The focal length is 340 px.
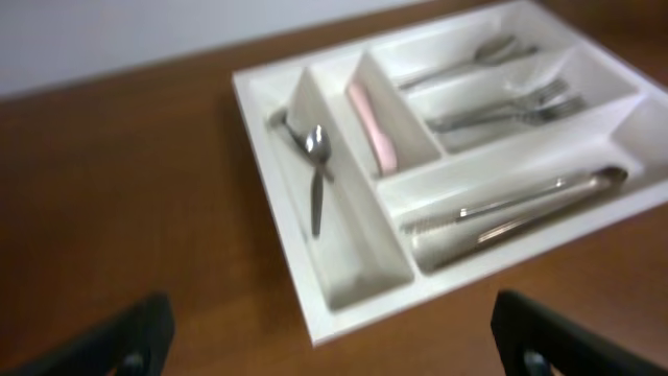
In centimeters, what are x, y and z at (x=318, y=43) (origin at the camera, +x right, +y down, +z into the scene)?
(-2.6, -23.4, 54.4)

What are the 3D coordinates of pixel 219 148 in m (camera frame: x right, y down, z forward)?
(-0.144, -0.050, 0.422)

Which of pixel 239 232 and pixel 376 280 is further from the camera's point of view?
pixel 239 232

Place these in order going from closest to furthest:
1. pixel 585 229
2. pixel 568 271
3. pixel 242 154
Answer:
1. pixel 585 229
2. pixel 568 271
3. pixel 242 154

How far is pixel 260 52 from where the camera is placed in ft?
1.770

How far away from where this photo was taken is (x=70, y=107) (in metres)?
0.487

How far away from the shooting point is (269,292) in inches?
12.32

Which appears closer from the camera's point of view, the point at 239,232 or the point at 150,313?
the point at 150,313

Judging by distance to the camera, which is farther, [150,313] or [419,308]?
[419,308]

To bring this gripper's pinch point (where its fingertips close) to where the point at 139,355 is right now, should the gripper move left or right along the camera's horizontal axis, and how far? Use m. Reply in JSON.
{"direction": "left", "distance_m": 0.046}

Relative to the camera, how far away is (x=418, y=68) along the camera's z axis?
0.479 metres

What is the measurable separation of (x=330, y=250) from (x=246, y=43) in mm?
399

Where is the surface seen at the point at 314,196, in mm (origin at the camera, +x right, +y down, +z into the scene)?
(-22, 8, 369)

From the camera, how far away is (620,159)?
0.377m

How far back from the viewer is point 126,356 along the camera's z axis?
2.98 inches

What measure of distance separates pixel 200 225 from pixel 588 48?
0.508 meters

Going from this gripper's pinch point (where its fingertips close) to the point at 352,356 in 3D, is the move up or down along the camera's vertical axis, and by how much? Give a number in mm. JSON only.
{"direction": "down", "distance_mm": 104}

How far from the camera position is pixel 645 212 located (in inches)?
13.28

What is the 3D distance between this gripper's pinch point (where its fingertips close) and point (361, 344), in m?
0.212

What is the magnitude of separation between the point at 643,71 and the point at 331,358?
54.6 cm

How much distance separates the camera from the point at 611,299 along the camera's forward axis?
0.952 ft

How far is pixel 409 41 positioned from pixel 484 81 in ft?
0.366

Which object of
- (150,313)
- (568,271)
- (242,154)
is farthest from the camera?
(242,154)

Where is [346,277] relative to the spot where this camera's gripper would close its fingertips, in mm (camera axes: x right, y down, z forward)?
(11, 49, 222)

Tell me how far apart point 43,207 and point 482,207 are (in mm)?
487

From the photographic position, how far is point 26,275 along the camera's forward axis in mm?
337

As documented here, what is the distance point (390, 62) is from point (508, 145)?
20.1 cm
